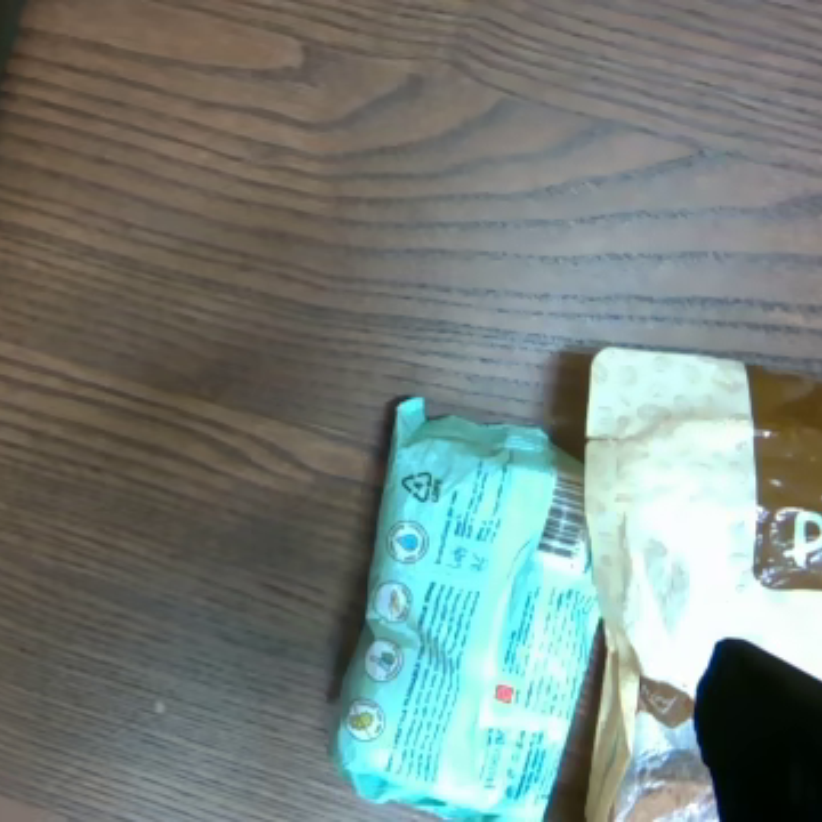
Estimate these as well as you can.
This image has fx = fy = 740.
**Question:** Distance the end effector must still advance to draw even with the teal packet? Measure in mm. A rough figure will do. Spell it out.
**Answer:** ninety-eight millimetres

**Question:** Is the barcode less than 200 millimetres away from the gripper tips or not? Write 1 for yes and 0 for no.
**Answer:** 1

